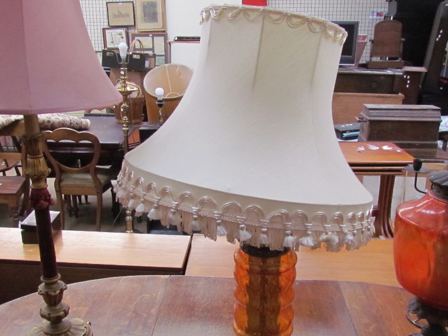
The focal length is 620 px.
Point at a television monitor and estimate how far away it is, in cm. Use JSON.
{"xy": [349, 41], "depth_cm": 453.4}
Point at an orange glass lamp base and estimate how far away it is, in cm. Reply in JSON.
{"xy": [263, 315], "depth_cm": 121.7}
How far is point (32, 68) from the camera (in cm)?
102.7
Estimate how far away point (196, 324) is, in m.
1.40
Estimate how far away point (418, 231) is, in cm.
114.4
